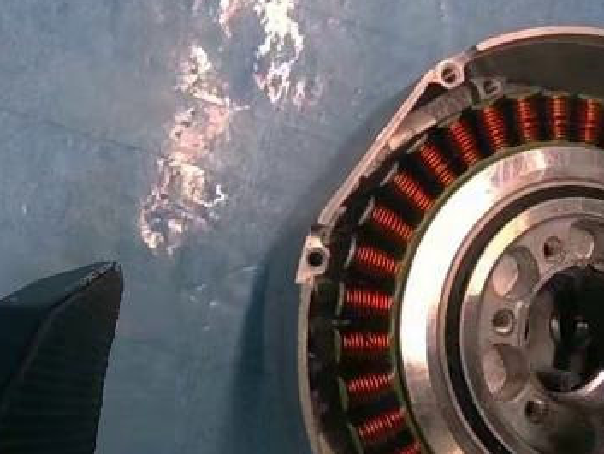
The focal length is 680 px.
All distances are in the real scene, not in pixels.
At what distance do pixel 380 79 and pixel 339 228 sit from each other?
0.046 metres

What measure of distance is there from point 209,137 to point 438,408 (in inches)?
2.64

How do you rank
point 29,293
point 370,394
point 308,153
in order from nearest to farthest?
point 29,293 < point 370,394 < point 308,153

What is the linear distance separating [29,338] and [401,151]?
7.2 cm

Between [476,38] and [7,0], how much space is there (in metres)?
0.100

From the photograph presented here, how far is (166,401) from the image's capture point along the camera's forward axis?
129 mm

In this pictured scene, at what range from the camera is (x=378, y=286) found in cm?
11.6

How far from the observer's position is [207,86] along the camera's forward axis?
0.137m

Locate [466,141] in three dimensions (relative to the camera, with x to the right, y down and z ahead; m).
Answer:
(0.029, -0.015, 0.121)

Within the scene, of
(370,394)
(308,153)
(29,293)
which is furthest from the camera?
(308,153)

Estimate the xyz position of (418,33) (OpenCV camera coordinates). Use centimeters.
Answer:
(2.6, -4.3, 15.1)

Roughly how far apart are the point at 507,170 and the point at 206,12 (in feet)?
0.221

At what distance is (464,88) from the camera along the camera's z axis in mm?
126

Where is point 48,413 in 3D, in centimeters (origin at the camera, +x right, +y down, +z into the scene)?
(-2.7, 2.0, 7.2)

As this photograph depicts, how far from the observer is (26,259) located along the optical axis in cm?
12.4

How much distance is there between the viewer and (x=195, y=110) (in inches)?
5.34

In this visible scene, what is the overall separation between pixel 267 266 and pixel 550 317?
0.053m

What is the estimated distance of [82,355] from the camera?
0.084 metres

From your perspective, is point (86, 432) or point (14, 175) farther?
point (14, 175)

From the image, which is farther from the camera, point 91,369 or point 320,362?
point 320,362

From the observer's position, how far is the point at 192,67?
0.136 meters

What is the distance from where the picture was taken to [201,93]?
0.136m

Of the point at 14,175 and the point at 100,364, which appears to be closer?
the point at 100,364
